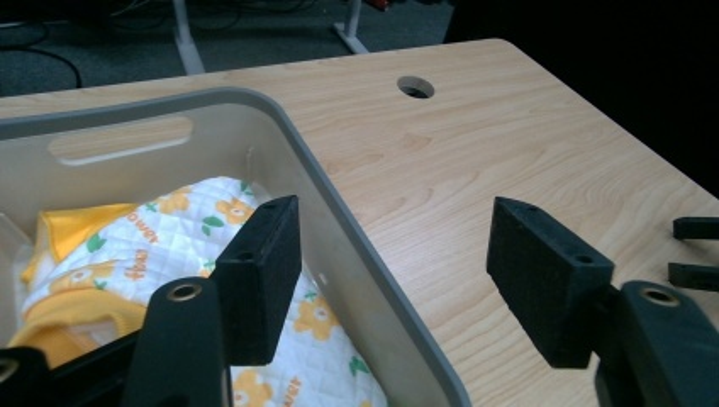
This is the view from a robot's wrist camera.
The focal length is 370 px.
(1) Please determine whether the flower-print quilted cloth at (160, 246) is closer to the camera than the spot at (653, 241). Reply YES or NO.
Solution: YES
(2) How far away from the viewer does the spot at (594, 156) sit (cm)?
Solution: The spot at (594, 156) sits about 44.6 centimetres away.
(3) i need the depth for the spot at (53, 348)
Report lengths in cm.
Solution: I'd estimate 17.6 centimetres.
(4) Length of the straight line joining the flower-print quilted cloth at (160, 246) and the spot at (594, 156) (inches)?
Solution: Somewhere around 18.6 inches.
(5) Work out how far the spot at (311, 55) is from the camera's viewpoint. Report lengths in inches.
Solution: The camera is 64.6 inches from the spot at (311, 55).
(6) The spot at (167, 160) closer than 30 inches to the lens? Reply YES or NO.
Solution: YES
